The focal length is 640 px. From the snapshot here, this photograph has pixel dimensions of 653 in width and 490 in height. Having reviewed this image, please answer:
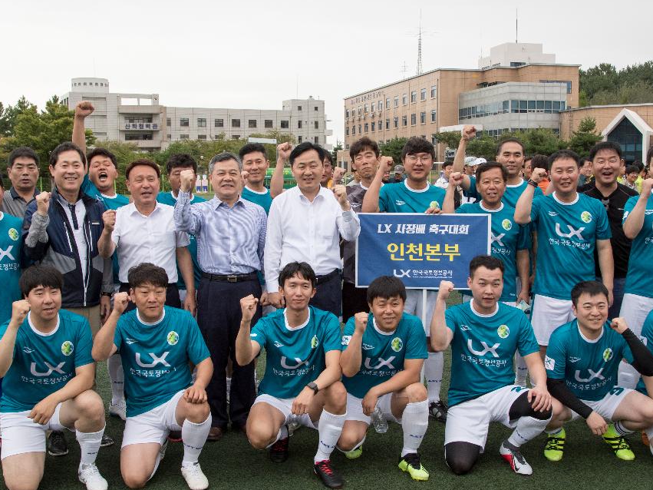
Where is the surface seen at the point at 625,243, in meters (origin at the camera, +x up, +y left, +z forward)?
(0.01, -2.50, 5.52)

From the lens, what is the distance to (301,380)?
175 inches

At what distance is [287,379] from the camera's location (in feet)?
14.6

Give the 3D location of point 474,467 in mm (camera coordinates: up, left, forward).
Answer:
(-1500, -995, 4383)

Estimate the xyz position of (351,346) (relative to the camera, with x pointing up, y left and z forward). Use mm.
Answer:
(-668, -162, 4210)

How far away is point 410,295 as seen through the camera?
18.0 ft

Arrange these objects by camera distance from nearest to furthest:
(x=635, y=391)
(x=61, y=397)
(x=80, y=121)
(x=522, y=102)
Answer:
1. (x=61, y=397)
2. (x=635, y=391)
3. (x=80, y=121)
4. (x=522, y=102)

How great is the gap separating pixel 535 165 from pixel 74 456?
476 centimetres

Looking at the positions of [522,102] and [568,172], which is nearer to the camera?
[568,172]

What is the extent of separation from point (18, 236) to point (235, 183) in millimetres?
1654

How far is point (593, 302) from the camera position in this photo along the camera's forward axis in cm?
442

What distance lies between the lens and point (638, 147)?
2017 inches

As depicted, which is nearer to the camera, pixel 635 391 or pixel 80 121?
pixel 635 391

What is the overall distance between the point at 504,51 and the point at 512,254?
72.5 meters

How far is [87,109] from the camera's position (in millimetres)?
5594

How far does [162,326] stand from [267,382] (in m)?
0.85

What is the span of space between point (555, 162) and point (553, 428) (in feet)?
6.89

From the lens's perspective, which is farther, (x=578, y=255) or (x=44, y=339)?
(x=578, y=255)

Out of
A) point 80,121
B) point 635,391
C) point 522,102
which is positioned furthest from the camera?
point 522,102

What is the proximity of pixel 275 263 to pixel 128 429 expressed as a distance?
161 cm

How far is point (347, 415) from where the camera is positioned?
4499 millimetres

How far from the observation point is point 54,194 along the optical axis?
471 centimetres

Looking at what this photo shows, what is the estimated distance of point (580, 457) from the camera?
458 cm
